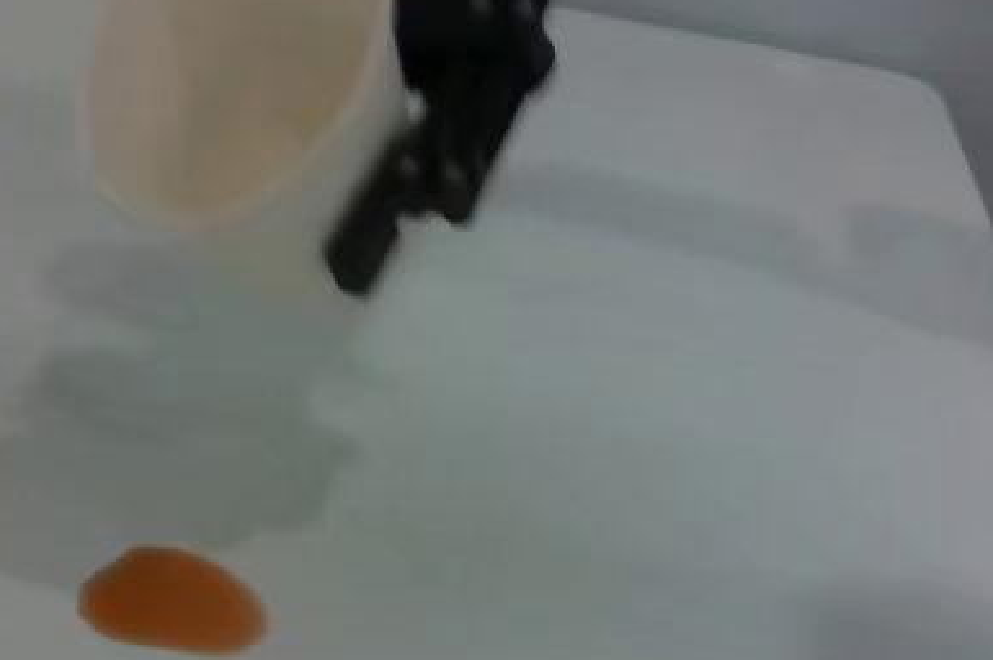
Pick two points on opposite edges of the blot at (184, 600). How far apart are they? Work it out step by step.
Physical span: about 4.4 cm
Edges: (84, 585), (265, 613)
Span in the image = sqrt((265 - 84)^2 + (613 - 585)^2) = 183 px
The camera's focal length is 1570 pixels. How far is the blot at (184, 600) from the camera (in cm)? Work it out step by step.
Distance = focal length * physical span / span in the image = 1570 * 4.4 / 183 = 37.7 cm
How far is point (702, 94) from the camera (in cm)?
76.1
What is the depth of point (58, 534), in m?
0.40
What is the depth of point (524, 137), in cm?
68.0
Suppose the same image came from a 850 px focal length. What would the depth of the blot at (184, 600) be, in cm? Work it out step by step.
Distance = focal length * physical span / span in the image = 850 * 4.4 / 183 = 20.4 cm
